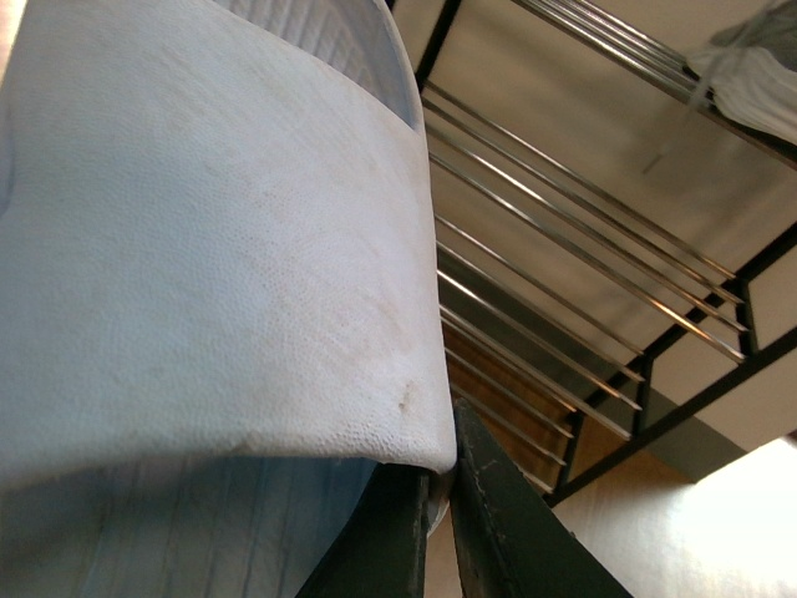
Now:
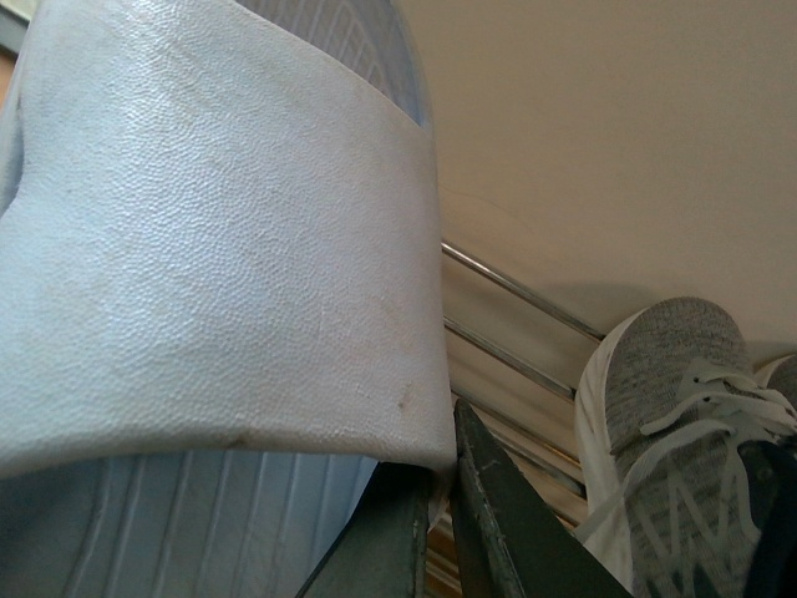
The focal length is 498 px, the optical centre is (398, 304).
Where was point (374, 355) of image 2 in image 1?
moved
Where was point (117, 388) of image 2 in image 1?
moved
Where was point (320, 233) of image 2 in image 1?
moved
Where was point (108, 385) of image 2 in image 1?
moved
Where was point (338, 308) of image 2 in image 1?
moved
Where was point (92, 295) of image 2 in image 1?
moved
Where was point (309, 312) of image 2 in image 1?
moved
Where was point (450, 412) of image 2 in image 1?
on the gripper
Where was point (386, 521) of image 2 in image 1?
on the gripper
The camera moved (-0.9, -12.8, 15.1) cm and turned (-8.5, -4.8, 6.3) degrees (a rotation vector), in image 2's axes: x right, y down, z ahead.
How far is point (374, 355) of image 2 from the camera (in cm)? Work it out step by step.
Same point in image 1: it moved, so can't triangulate
Depth ≈ 7.1 cm
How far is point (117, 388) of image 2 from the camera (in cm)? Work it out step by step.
Same point in image 1: it moved, so can't triangulate
Depth ≈ 5.4 cm
